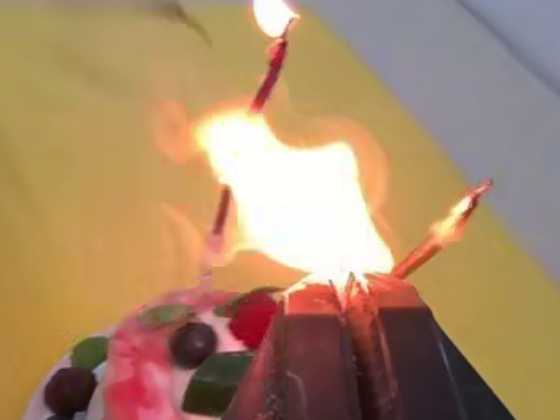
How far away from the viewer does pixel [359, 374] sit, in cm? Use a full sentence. Looking through the camera, pixel [359, 374] is about 7.3 centimetres away.
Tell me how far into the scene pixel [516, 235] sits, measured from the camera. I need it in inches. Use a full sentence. Pixel [516, 235] has a depth from the camera of 17.0 inches.
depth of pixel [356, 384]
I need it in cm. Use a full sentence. Along the camera's viewing axis, pixel [356, 384] is 6.8 centimetres out.
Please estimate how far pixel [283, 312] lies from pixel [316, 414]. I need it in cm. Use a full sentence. The vector from pixel [283, 312] to pixel [316, 414] has a length of 1.7 centimetres.
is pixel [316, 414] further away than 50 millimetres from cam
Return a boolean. True
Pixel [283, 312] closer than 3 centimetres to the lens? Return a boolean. False
